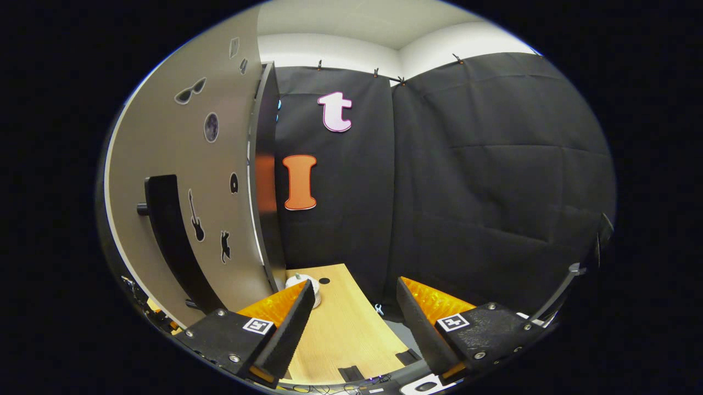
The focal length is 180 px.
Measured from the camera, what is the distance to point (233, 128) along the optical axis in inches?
4.05

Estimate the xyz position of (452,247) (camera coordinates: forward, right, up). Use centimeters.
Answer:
(30.1, 19.9, -10.5)

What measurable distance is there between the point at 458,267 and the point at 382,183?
10.93 inches

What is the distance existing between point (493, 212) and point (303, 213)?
373 millimetres

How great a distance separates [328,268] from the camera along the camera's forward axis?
1.263 ft

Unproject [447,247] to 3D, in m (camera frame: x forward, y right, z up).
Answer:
(0.312, 0.193, -0.106)

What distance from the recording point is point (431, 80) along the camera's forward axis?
0.281 meters

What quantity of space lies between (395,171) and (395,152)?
55 millimetres

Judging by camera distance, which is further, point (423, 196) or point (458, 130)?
point (423, 196)

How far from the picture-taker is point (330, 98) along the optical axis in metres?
0.331

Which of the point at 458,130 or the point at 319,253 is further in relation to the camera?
the point at 319,253

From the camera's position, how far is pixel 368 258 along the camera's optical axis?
447 millimetres

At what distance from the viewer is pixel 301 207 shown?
0.364m

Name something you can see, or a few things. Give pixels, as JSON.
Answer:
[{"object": "long black handle", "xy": [170, 236]}, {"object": "cabinet door", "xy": [181, 181]}]

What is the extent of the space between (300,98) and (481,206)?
0.436 metres

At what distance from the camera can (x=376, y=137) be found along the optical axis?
388 millimetres

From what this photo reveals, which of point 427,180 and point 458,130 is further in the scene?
point 427,180

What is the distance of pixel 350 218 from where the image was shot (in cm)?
40.8
